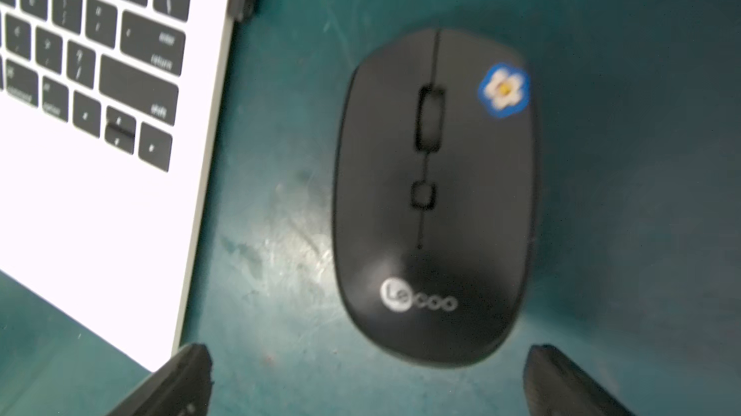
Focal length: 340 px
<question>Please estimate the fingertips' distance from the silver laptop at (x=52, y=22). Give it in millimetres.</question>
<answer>About 185 mm.</answer>
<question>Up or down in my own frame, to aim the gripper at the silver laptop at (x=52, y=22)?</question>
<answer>Up.</answer>
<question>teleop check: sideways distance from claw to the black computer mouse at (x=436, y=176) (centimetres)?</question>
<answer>2.1 cm to the right.</answer>
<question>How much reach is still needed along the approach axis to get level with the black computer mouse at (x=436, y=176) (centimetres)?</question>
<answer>About 2.0 cm.</answer>
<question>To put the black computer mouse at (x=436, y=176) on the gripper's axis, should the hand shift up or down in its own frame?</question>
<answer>Up.</answer>
